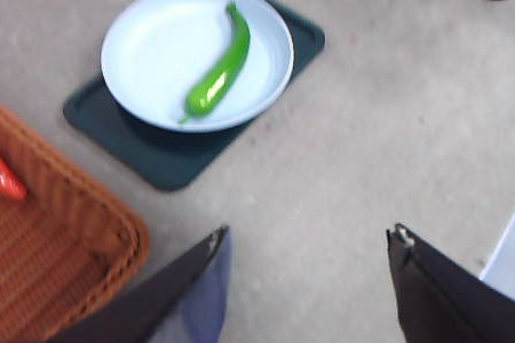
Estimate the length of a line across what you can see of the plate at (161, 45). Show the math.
True size ≈ 20.4 cm
Edge pixels: (101, 57), (293, 57)
Size in pixels = 293 - 101 = 192 px
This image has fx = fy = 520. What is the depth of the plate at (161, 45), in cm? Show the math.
Depth = focal length * true size / size in pixels = 520 * 20.4 / 192 = 55.2 cm
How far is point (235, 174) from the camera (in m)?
0.514
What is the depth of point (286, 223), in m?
0.490
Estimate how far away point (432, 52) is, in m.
0.619
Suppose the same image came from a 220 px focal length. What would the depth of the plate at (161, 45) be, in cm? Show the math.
Depth = focal length * true size / size in pixels = 220 * 20.4 / 192 = 23.4 cm
